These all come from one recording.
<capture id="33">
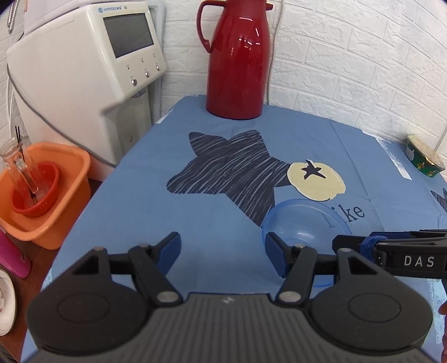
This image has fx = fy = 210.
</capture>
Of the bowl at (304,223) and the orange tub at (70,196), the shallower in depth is the bowl.
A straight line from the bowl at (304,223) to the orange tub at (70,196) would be 41.2 cm long.
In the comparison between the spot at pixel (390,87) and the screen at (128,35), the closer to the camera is the screen at (128,35).
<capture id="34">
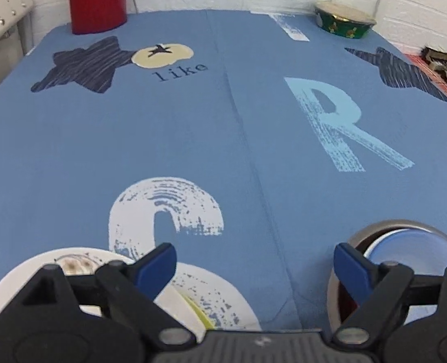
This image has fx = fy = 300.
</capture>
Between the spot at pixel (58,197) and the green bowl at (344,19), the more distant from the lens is the green bowl at (344,19).
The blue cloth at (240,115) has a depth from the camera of 36.3 cm.
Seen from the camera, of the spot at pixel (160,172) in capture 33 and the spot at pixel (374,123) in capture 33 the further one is the spot at pixel (374,123) in capture 33.
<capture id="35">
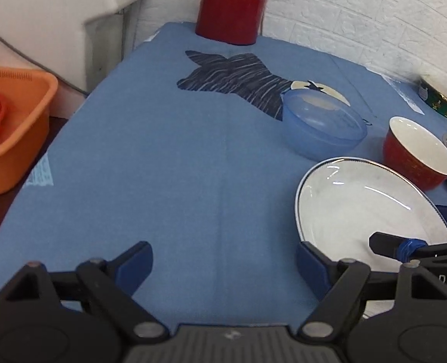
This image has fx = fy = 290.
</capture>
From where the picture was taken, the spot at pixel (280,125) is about 33.8 cm away.
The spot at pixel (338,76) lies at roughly 52.1 cm from the camera.
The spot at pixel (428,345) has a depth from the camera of 4.4 cm.
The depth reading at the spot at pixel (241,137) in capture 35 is 30.4 cm.
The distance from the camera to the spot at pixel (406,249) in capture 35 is 16.8 cm.
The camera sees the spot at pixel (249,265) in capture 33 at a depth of 20.5 cm.
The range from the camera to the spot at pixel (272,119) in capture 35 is 34.4 cm.
